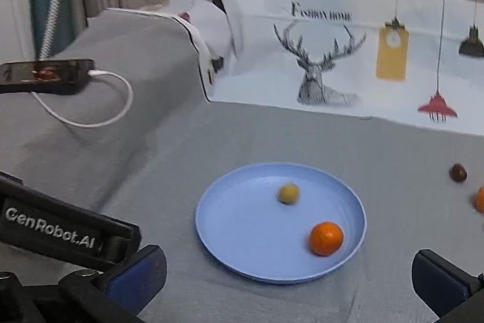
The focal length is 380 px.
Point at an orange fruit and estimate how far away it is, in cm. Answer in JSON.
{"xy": [325, 238], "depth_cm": 40.0}
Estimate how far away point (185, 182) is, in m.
0.518
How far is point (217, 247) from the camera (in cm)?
41.0
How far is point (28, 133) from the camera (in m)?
0.345
